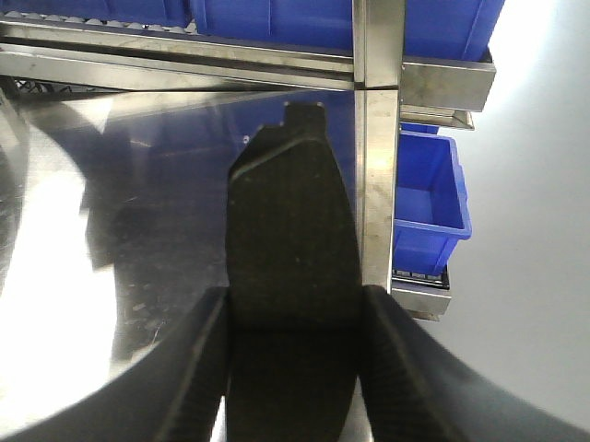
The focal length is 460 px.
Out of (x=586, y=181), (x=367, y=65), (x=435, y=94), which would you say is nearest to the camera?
(x=367, y=65)

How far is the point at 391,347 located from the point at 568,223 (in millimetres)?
1664

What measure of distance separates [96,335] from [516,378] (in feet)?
3.615

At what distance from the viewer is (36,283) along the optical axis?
43.1 centimetres

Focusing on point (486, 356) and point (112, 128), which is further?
point (486, 356)

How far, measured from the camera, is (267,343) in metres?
0.118

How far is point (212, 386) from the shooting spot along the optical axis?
0.311ft

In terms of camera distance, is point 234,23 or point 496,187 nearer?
point 234,23

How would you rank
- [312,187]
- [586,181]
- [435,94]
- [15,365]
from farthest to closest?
1. [586,181]
2. [435,94]
3. [15,365]
4. [312,187]

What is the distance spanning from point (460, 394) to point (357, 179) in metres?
0.427

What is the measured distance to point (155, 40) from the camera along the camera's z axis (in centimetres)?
67.6

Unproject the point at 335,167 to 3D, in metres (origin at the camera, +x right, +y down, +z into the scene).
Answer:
(0.010, -0.010, 0.114)

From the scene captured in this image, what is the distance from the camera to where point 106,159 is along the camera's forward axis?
1.870ft

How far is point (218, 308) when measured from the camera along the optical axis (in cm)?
10.8

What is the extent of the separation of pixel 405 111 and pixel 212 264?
43.3 cm

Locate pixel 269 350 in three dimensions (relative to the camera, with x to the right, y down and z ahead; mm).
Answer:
(-6, 38, 118)

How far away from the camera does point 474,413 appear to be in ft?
0.214

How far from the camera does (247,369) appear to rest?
0.119 m

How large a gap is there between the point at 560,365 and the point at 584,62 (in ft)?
5.366

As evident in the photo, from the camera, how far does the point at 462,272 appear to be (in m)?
1.373

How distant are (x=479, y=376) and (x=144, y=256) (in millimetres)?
403

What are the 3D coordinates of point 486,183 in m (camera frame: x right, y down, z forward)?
(0.693, -0.080, 1.647)
